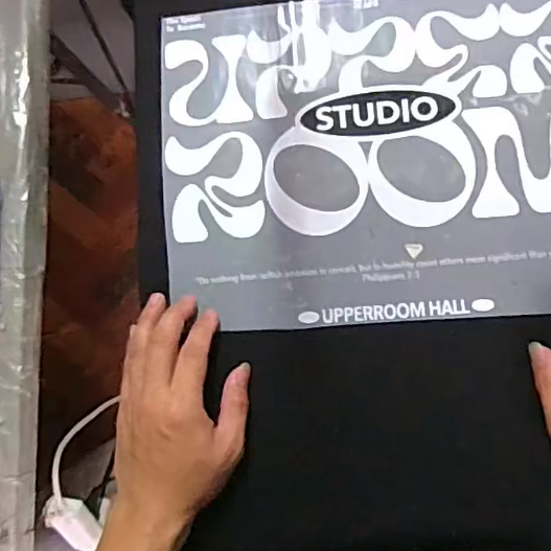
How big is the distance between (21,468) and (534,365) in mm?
513

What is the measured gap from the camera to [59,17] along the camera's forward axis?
0.926 m

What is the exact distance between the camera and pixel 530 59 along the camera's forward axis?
482 mm

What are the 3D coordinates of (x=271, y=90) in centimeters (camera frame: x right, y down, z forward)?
(-0.3, -15.4, 50.3)

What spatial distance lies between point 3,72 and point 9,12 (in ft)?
0.233

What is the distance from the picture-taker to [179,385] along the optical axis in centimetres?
43.9

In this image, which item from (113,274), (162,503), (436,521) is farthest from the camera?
(113,274)

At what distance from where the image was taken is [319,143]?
1.619ft

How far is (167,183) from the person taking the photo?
19.86 inches

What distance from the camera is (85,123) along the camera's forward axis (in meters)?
1.467

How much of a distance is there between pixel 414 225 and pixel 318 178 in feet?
0.279

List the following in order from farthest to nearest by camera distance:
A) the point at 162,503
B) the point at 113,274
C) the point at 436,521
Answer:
the point at 113,274 > the point at 436,521 > the point at 162,503

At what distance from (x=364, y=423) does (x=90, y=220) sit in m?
1.201

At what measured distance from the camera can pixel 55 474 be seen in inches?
28.40

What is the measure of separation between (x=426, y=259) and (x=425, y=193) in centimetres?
5.3

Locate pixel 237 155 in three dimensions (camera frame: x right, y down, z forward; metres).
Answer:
(-0.030, -0.100, 0.500)

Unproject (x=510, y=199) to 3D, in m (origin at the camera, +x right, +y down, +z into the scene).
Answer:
(0.184, -0.060, 0.471)

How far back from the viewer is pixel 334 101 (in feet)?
1.628

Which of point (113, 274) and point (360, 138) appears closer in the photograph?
point (360, 138)

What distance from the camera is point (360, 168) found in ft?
1.599

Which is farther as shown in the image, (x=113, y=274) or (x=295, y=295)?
(x=113, y=274)

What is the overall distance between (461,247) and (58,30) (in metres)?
0.756
